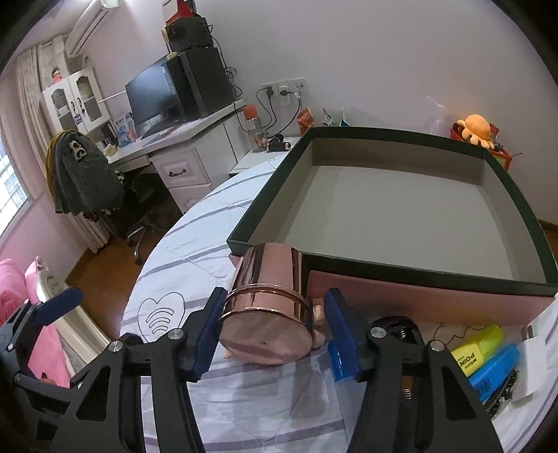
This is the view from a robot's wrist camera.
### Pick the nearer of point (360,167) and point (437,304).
point (437,304)

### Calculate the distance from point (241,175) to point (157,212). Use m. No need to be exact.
1.49

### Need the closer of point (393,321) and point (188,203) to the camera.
point (393,321)

